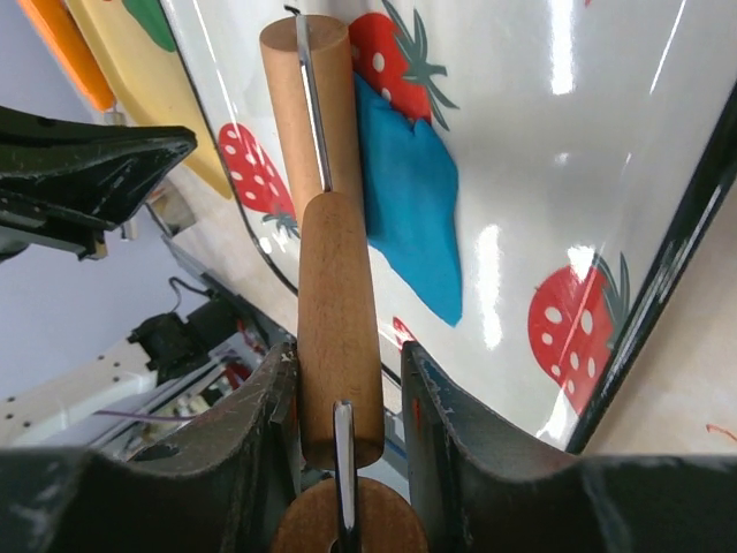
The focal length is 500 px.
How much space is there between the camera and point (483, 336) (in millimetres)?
228

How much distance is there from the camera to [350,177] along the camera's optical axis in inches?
7.54

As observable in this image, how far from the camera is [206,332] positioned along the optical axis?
2.291 ft

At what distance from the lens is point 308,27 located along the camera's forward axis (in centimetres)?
16.1

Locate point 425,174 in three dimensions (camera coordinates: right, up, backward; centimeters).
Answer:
(2.1, 3.8, -18.6)

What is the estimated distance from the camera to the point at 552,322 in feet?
0.599

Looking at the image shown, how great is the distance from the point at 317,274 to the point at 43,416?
0.560 m

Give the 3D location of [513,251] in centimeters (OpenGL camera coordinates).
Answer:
(5.1, 0.9, -17.7)

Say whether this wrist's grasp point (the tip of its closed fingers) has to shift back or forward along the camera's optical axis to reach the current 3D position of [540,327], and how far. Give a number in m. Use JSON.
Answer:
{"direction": "forward", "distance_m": 0.041}

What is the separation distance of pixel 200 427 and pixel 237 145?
10.33 inches

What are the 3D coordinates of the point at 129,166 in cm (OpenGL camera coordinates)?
(-14.7, 6.8, -30.6)

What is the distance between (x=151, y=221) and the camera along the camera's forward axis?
3.054 ft

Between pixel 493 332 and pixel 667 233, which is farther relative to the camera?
pixel 493 332

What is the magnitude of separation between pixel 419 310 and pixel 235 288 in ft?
1.462

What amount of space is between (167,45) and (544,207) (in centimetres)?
27.1

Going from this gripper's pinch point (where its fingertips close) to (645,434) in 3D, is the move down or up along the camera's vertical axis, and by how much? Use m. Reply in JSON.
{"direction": "down", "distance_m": 0.036}

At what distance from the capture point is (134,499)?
0.124 ft

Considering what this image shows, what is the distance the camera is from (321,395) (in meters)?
0.121

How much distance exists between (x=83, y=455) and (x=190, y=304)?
0.940 m

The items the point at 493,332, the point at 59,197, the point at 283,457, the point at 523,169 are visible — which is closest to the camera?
the point at 283,457

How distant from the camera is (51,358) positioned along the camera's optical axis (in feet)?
2.930

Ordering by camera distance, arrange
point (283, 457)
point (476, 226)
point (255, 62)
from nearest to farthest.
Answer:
1. point (283, 457)
2. point (476, 226)
3. point (255, 62)

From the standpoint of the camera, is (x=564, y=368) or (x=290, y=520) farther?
(x=564, y=368)

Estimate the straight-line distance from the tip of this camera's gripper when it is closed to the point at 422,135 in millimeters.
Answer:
79

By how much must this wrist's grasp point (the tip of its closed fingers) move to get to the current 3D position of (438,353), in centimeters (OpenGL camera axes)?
(4.2, -2.1, -12.8)

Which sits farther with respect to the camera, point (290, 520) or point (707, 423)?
point (707, 423)

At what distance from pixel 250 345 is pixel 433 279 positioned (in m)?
0.590
